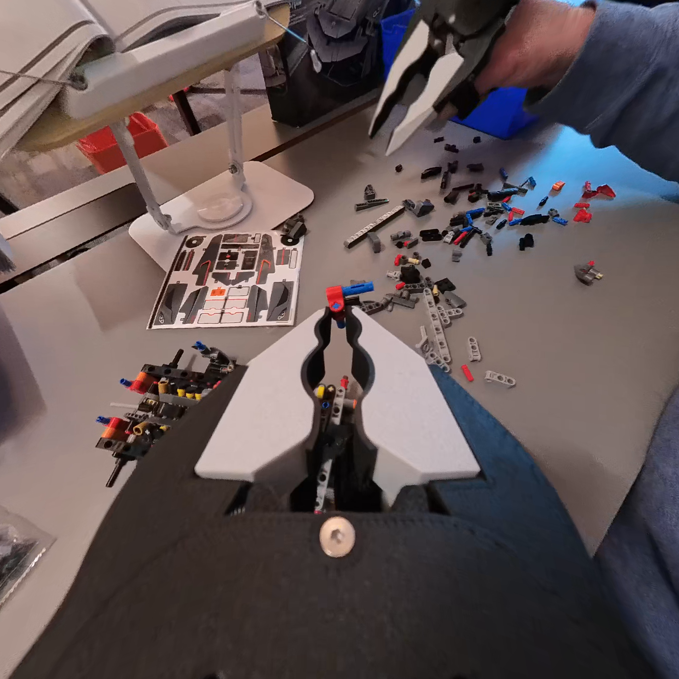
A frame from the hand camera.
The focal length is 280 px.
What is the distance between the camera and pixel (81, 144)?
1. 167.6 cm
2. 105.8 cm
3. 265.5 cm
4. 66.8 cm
1. 167.6 cm
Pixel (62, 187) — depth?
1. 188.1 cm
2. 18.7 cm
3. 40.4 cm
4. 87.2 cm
1. 188.1 cm
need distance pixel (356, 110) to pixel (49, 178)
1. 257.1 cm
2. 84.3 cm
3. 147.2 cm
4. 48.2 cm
1. 257.1 cm
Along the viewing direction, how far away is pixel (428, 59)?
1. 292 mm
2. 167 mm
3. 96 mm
1. 292 mm
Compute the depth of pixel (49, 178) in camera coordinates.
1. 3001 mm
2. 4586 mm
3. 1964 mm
3. 1964 mm
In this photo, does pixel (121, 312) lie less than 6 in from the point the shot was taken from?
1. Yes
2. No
2. No
